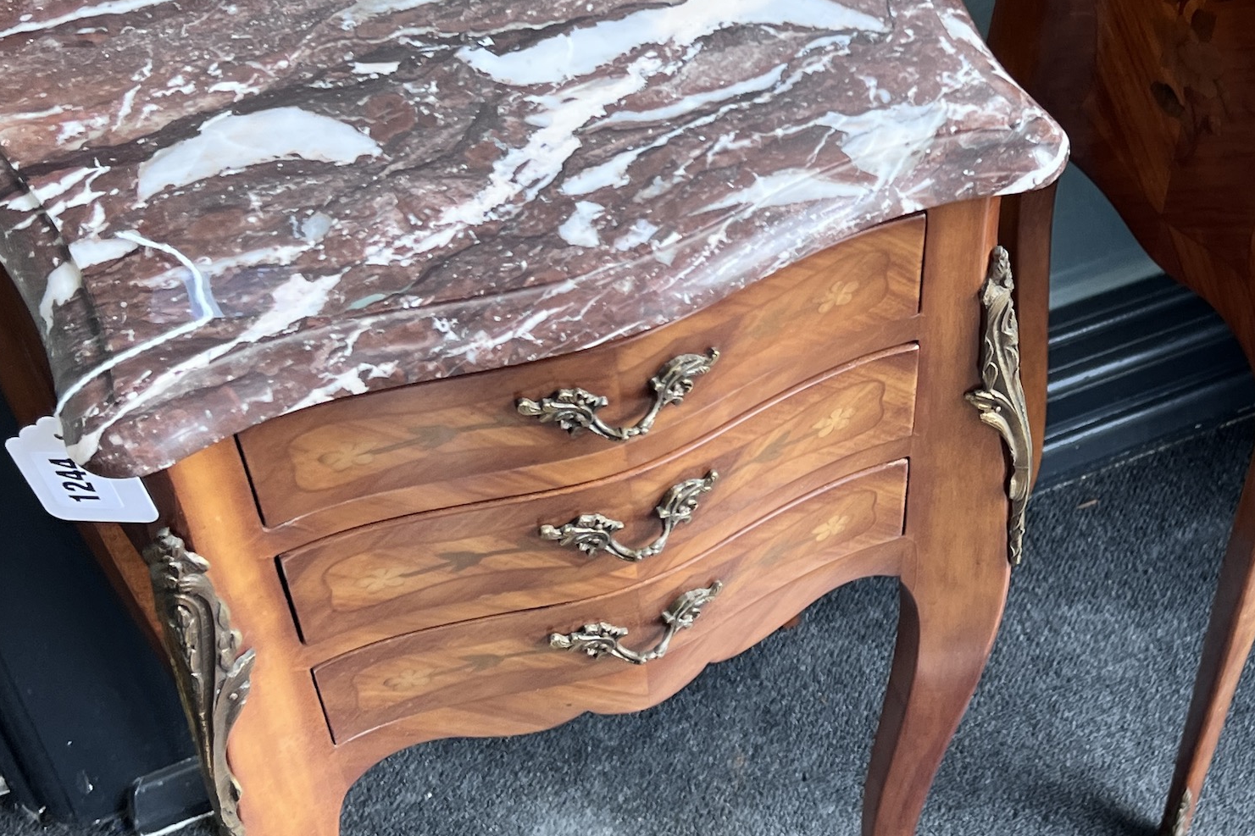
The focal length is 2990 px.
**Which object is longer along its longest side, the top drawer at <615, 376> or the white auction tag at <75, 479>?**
top drawer

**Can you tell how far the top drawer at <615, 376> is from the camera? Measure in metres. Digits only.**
1.28

